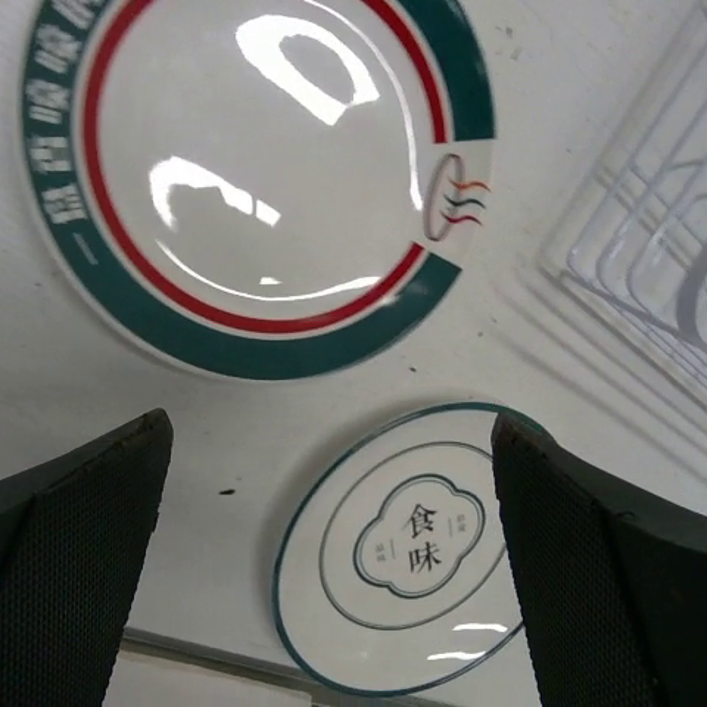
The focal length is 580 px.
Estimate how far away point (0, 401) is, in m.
0.251
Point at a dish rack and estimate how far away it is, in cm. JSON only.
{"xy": [698, 246], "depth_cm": 37.2}
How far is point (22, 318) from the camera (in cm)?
24.4
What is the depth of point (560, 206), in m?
0.325
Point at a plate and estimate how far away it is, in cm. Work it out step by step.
Position in the image: (259, 173)
Opposite edges: (30, 190), (489, 190)
Size in the image = 489 - 30 = 459 px
Actual size ≈ 20.1 cm
Distance = focal length · actual size / size in the image = 580 · 20.1 / 459 = 25.4 cm
